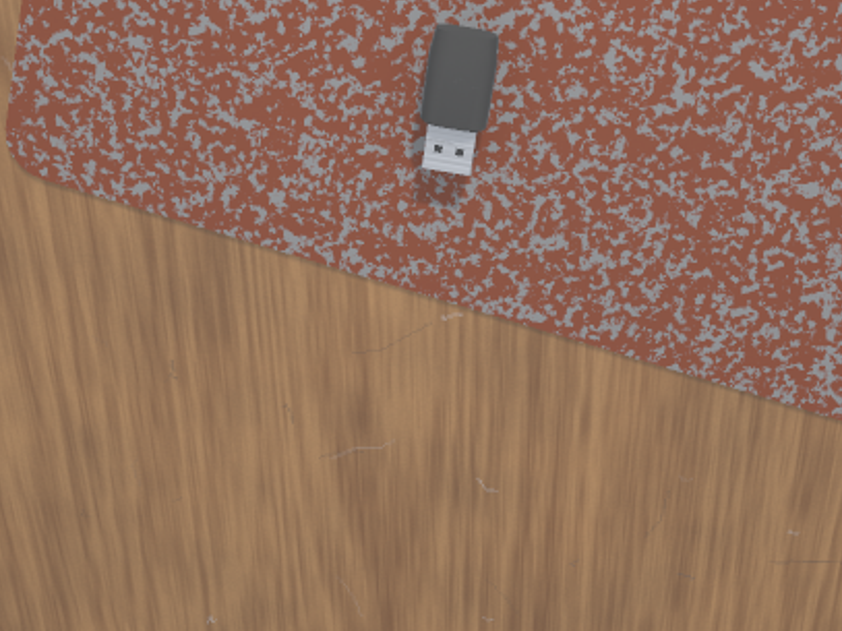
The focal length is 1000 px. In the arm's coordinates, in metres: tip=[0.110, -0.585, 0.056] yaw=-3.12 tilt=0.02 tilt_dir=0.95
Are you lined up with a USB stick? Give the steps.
USB stick: pixel (458, 96)
Spot straight below the gripper: (488, 123)
Gap right in the image ≈ -0.007 m
Gap up in the image ≈ 0.009 m
Image right, in the arm's axes = (cos(yaw), sin(yaw)) = (cos(-3.12), sin(-3.12)) = (-1.000, -0.022)
Image up, in the arm's axes = (-sin(yaw), cos(yaw)) = (0.022, -1.000)
Move = gap right × image right + gap up × image up = -0.007 × (-1.000, -0.022) + 0.009 × (0.022, -1.000) = (0.007, -0.009) m
New position = tip + move = (0.110, -0.585) + (0.007, -0.009) = (0.117, -0.594) m
Length of the move = √(0.007² + (-0.009)²) = 0.011 m
Lined up (within 0.02 m)? 0.011 < 0.02, so yes
